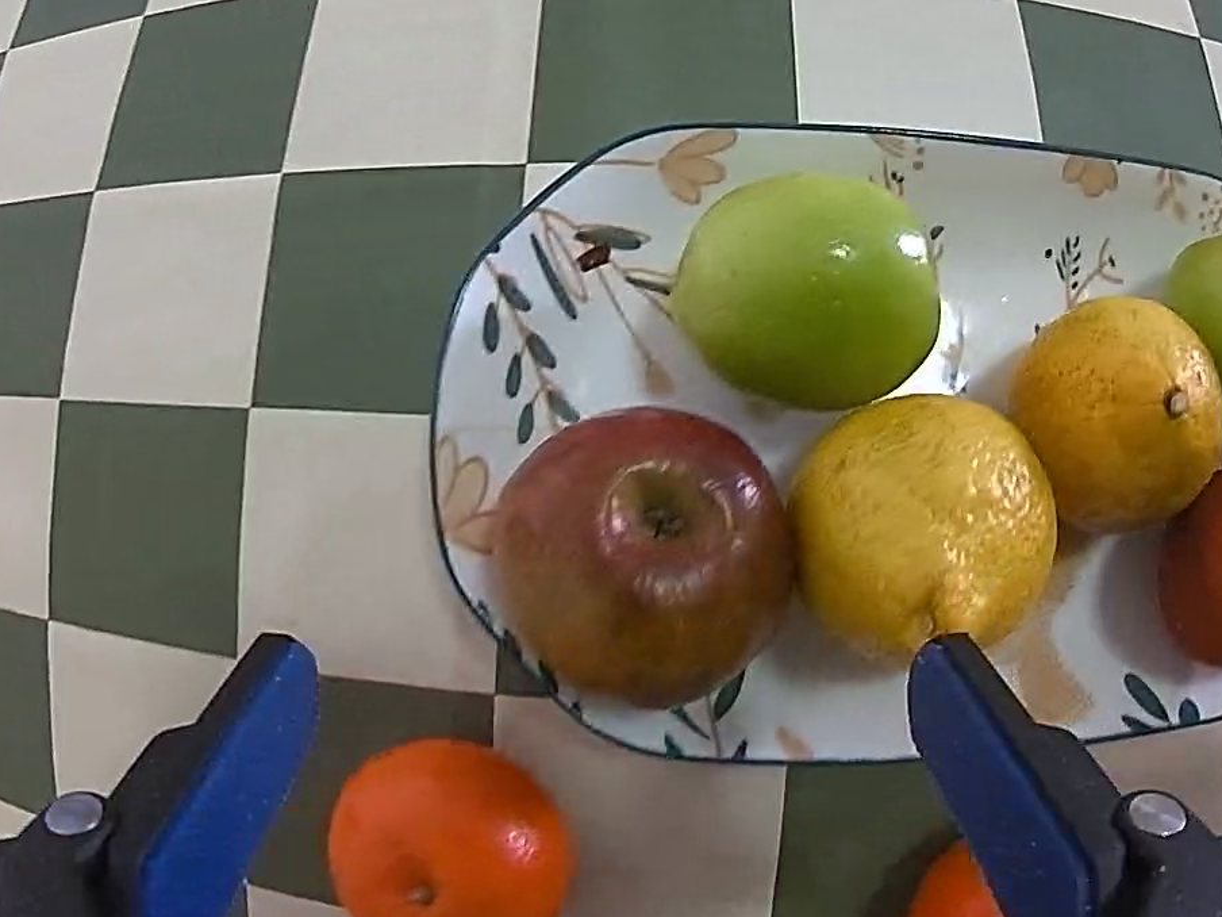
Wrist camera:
If I tell you to grab whichever is farther right in the image, which do you take, the yellow citrus fruit @ <921, 507> or the red apple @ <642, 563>?
Answer:
the yellow citrus fruit
To bring the yellow citrus fruit @ <921, 507> horizontally closer to the red apple, is moving it leftward in the image the wrong way?
Answer:
no
